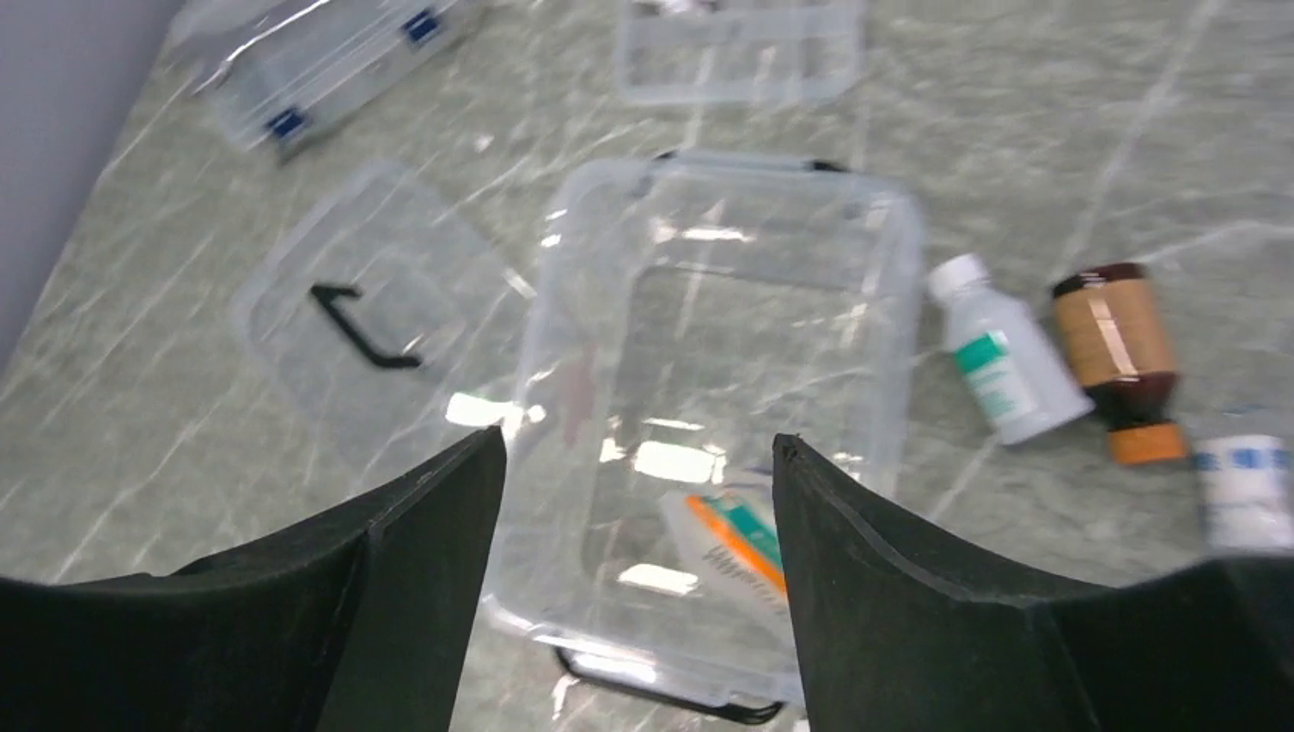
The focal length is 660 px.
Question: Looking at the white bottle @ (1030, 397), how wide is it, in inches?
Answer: Approximately 1.7 in.

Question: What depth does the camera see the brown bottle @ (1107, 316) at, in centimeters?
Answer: The depth is 32.9 cm.

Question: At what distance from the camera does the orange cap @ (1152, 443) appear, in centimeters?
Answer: Maybe 31.8 cm.

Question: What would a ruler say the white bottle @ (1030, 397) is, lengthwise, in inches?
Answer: That's around 3.9 in.

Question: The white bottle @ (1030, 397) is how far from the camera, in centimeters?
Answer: The white bottle @ (1030, 397) sits about 32.6 cm away.

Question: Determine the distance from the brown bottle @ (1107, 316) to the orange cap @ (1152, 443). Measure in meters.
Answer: About 0.065 m apart.

